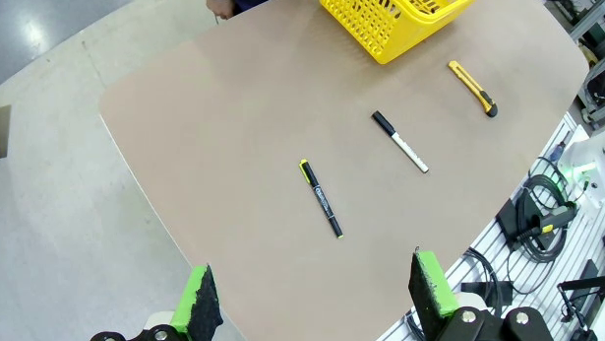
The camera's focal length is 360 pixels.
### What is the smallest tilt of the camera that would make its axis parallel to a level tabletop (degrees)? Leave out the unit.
71

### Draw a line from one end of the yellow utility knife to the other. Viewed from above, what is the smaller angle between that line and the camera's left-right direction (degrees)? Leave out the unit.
53

